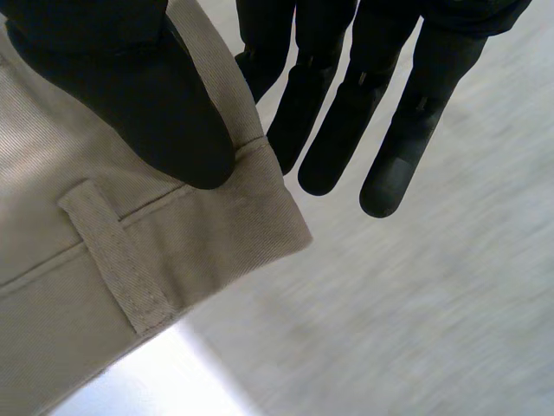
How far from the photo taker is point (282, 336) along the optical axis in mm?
566

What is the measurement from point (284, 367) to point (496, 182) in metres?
0.441

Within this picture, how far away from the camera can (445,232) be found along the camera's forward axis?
519 millimetres

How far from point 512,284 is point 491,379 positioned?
145mm

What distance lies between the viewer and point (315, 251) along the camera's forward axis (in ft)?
1.829

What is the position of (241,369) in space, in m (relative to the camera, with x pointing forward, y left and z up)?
(0.578, 0.055, -0.280)

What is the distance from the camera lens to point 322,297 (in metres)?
0.554

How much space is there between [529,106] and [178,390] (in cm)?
65.0

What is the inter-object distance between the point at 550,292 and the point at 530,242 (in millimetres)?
77

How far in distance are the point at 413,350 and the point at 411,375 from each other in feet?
0.129

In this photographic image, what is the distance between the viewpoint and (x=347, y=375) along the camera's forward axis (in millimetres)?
544

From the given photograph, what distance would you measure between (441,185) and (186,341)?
1.565 feet

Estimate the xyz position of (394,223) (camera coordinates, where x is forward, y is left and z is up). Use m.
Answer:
(0.534, -0.189, -0.028)

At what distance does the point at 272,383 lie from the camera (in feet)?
1.862

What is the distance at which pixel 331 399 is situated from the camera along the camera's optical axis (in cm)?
54.8

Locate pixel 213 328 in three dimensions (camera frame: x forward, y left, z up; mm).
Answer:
(590, 105, -213)

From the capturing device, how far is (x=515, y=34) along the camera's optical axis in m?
0.505

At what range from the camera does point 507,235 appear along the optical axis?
1.646 feet
